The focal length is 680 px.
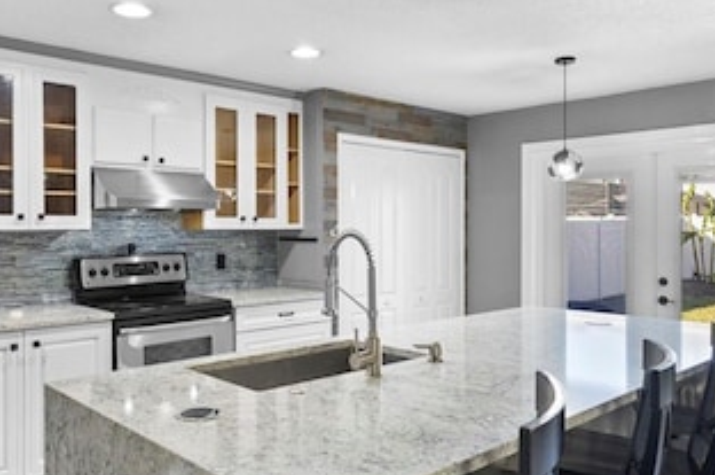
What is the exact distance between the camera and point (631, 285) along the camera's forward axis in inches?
203

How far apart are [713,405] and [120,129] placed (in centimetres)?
337

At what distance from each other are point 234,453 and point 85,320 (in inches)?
96.9

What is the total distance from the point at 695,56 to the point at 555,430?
3681mm

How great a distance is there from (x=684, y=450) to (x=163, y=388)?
6.00 ft

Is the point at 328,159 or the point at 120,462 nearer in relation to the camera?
the point at 120,462

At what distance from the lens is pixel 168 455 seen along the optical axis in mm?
1363

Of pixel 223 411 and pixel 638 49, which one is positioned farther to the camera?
pixel 638 49

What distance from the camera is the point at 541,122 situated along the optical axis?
5.67 m

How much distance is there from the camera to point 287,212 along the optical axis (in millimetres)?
4998

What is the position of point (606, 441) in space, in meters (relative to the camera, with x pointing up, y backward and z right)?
(-0.69, -2.36, 0.84)

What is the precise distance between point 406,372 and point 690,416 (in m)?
1.14

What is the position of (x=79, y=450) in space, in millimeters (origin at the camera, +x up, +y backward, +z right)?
(-543, -1709, -715)

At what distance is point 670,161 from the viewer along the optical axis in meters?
4.93

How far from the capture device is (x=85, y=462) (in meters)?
1.67

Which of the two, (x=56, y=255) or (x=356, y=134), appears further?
(x=356, y=134)

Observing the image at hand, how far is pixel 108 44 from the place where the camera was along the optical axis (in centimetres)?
376

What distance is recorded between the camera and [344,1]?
3.06 metres

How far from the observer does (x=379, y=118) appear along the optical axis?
5.38 m

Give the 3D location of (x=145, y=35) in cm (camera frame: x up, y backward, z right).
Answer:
(109, -358, -115)

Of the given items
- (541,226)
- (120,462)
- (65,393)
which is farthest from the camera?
(541,226)

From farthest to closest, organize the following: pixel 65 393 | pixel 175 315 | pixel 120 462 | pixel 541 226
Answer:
pixel 541 226
pixel 175 315
pixel 65 393
pixel 120 462

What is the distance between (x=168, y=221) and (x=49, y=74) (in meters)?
1.23
